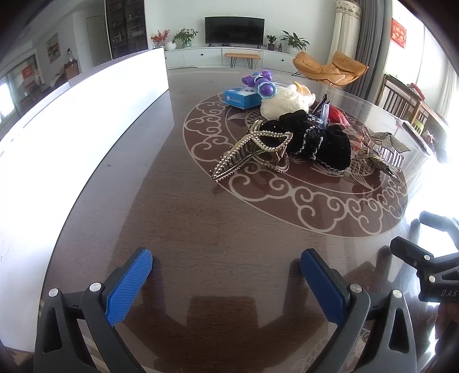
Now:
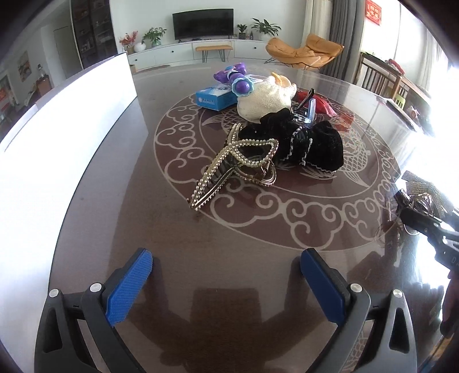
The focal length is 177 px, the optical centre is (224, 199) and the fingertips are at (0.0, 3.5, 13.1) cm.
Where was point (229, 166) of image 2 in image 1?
[248, 153]
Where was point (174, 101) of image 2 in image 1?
[204, 97]
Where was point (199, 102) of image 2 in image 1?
[227, 100]
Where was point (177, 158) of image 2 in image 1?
[203, 142]
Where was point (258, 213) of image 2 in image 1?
[270, 193]
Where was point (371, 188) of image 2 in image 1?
[376, 191]
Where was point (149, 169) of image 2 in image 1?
[177, 148]
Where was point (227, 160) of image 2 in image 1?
[247, 147]
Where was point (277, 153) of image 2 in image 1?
[291, 144]
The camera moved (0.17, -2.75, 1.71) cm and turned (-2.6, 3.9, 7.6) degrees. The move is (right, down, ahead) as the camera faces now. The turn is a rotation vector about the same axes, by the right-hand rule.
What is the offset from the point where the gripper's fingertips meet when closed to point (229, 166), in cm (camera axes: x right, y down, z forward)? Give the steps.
Same point in image 1: (248, 153)
Lens distortion: too large to triangulate
Depth by eye ≈ 15.5 cm
Right of the camera = (x − centre x) × depth ÷ focal length = (229 − 224) × 15.5 ÷ 177 = 0.4 cm
Down from the camera = (y − centre y) × depth ÷ focal length = (166 − 199) × 15.5 ÷ 177 = -2.9 cm
Offset = (right, down, depth) − fingertips = (0.4, -2.9, 15.5) − (0.0, 3.5, 13.1) = (0.4, -6.4, 2.4) cm
If I closed now, would that point be between the fingertips? no
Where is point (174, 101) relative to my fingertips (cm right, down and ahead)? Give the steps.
Same point in image 1: (204, 97)
Lens distortion: large, but it has little effect on this depth
Corrected for the turn = (204, 97) rotated by (2.6, -3.9, -7.6) degrees = (177, 89)
Disparity in y = 89 − 101 = -12 px
Pixels from centre = 89 − 199 = -110 px
Depth = (focal length × move down − pixels from centre × move ahead) ÷ disparity = (177 × (-2.75) − (-110) × 1.71) ÷ (-12) = (-486.75 − (-188.1)) ÷ (-12) = -298.65 ÷ (-12) = 24.9 cm
Right of the camera ≈ -8.2 cm
Down from the camera ≈ -16.0 cm
Offset = (right, down, depth) − fingertips = (-8.2, -16.0, 24.9) − (0.0, 3.5, 13.1) = (-8.2, -19.5, 11.8) cm
If I closed now, would that point be between the fingertips? no
